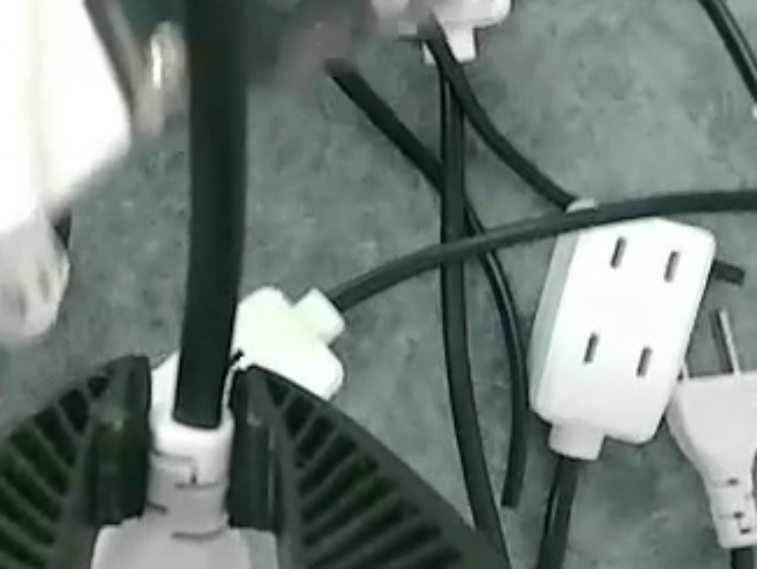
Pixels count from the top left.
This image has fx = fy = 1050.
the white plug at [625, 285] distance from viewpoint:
23.0cm
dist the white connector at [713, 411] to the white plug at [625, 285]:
3.9cm
